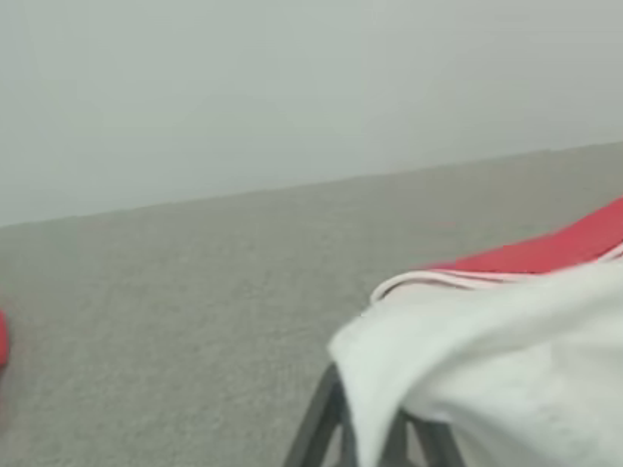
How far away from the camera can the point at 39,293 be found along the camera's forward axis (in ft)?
1.17

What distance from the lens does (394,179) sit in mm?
416

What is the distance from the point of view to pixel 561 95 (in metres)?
0.60

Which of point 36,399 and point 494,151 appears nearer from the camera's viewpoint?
point 36,399

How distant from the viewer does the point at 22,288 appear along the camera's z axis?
0.37 meters

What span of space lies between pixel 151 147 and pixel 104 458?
389 millimetres

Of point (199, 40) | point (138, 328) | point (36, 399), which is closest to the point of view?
point (36, 399)

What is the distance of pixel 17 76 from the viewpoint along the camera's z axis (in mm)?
575

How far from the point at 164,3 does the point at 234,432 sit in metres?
0.40

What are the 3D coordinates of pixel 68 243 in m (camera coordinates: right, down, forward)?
(-0.134, 0.007, 0.411)

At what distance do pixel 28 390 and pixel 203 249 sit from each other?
11.8 cm

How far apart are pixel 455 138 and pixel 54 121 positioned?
1.047 ft

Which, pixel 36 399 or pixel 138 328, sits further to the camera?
pixel 138 328

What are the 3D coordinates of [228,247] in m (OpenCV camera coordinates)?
(-0.041, 0.008, 0.367)

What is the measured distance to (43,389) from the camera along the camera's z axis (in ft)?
0.93

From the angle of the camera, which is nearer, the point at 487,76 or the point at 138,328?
the point at 138,328

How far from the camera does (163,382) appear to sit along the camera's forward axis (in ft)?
0.90

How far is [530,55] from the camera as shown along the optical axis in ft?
1.92

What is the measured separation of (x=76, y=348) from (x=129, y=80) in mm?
321

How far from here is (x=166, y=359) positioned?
286 mm

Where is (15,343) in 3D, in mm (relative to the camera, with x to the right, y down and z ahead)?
(-130, 49, 319)

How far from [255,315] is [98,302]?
0.08 metres

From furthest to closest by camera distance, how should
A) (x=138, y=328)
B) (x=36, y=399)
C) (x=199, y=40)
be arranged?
(x=199, y=40) > (x=138, y=328) > (x=36, y=399)
